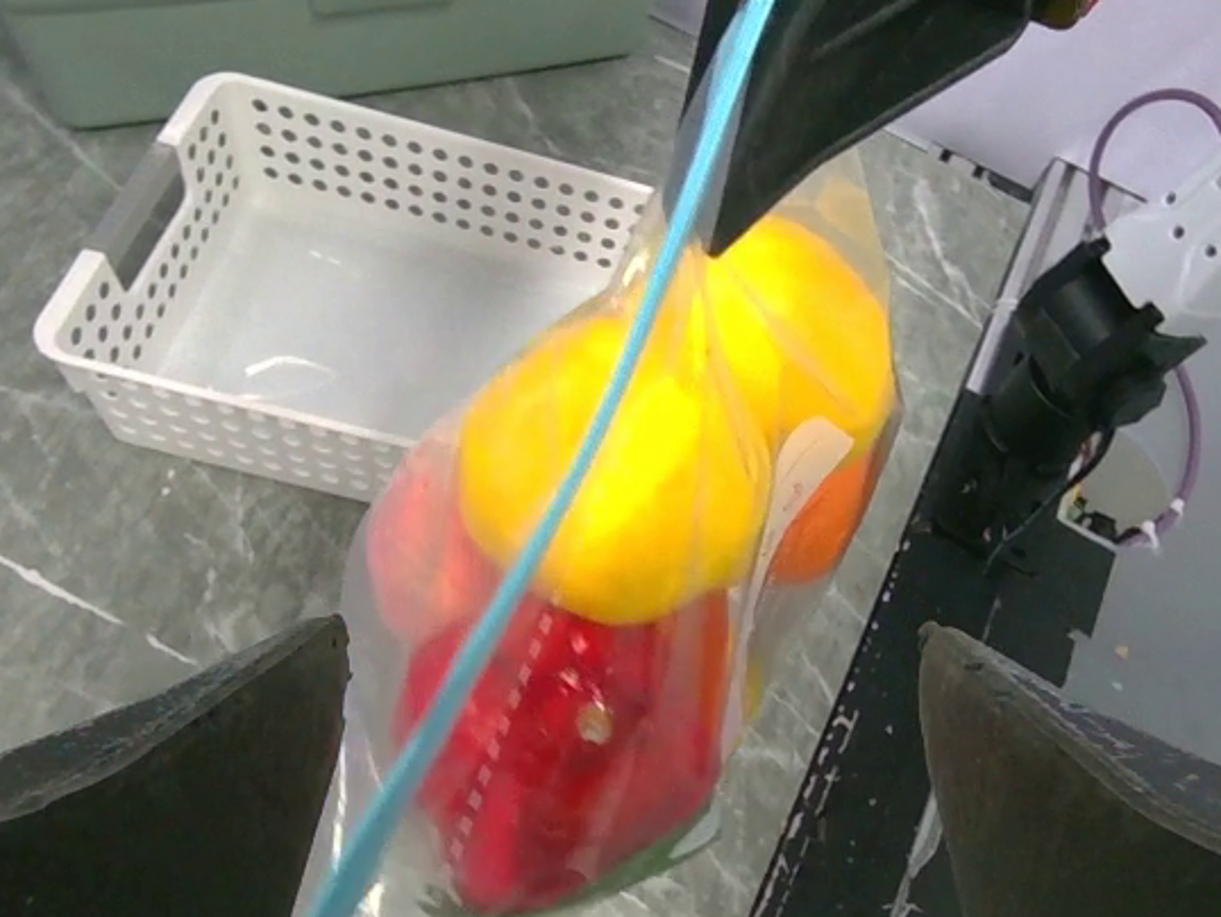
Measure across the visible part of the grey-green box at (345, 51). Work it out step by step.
True size ≈ 39.7 cm
Edge pixels: (21, 51), (632, 51)
Apparent size = 632 − 21 = 611 px
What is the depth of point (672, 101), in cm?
73.2
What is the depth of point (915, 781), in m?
0.512
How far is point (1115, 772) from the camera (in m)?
0.089
